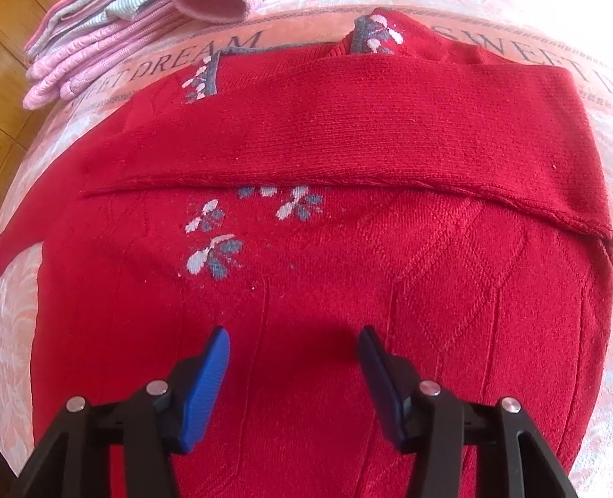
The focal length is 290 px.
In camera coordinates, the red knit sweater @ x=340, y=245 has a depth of 13 centimetres.
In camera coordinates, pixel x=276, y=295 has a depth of 14 centimetres.
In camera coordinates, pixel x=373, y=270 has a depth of 13 centimetres.
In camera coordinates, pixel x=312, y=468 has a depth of 10 centimetres.
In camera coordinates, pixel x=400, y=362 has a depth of 9 centimetres.
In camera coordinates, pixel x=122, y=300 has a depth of 16 centimetres.
